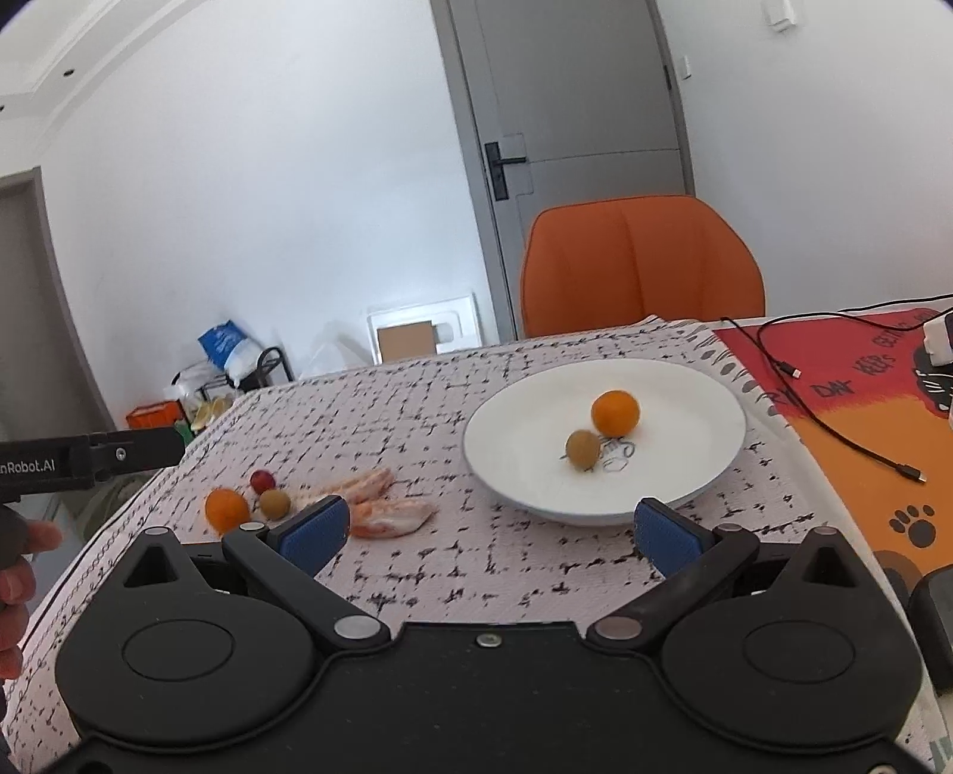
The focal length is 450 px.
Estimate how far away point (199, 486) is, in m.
0.394
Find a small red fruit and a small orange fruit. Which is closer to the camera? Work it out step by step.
Small red fruit: pixel (262, 479), depth ≈ 35.1 cm
Small orange fruit: pixel (617, 412), depth ≈ 31.9 cm
Depths: 31.9 < 35.1
Closer to the camera: small orange fruit
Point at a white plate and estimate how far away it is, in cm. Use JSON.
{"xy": [690, 433], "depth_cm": 30.8}
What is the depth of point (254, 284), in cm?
181.7
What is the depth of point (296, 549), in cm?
9.5
